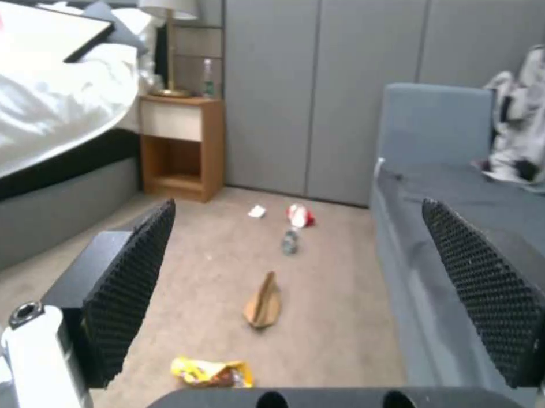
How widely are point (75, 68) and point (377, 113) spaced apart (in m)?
1.445

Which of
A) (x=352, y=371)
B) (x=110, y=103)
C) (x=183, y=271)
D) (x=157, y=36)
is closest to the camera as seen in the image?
(x=352, y=371)

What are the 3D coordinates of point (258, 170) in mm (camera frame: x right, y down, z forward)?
(-87, -161, 1809)

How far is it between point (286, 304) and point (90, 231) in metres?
0.939

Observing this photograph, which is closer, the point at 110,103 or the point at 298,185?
the point at 110,103

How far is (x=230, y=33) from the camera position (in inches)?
64.74

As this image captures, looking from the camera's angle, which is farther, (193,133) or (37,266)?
(193,133)

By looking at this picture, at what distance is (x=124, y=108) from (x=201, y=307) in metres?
0.887

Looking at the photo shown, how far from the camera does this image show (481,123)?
4.316 feet

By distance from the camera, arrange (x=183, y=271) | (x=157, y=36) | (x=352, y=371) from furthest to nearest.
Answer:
(x=157, y=36), (x=183, y=271), (x=352, y=371)

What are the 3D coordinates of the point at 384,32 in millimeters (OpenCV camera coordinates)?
(577, -663, 1440)

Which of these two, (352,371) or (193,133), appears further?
(193,133)

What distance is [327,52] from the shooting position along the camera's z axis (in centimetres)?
153.4

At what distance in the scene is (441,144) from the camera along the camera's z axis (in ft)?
4.503

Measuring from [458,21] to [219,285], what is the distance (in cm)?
144.6

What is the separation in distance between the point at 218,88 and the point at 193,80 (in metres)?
0.167

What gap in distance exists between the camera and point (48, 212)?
3.528 ft

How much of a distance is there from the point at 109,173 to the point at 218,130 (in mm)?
625

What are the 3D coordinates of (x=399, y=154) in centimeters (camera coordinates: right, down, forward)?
(64.9, -18.9, 143.2)

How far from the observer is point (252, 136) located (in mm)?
1762

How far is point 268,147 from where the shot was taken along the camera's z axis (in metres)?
1.756

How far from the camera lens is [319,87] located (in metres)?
1.591

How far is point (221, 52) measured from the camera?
5.513 feet
